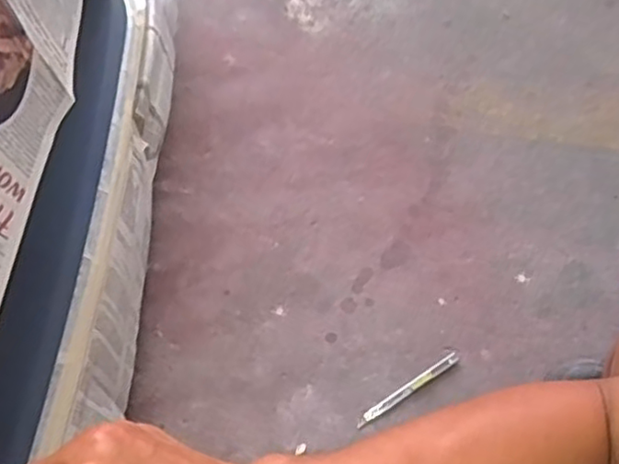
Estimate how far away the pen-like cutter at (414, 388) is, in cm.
74.9
